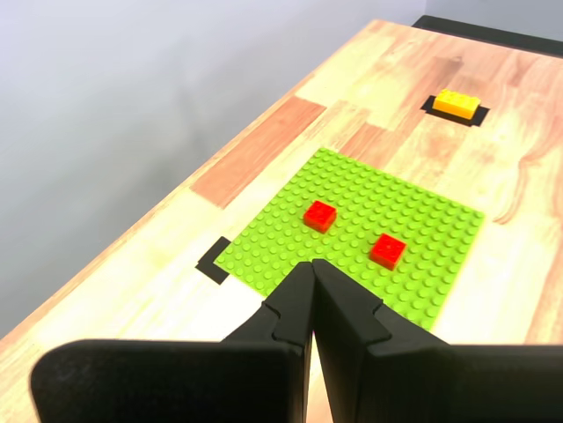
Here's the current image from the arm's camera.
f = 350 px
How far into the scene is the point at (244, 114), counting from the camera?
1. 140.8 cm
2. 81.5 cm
1
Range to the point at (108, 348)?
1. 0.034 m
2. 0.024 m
1
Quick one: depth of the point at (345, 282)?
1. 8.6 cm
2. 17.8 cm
1
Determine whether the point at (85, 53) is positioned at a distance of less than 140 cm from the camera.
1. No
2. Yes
2
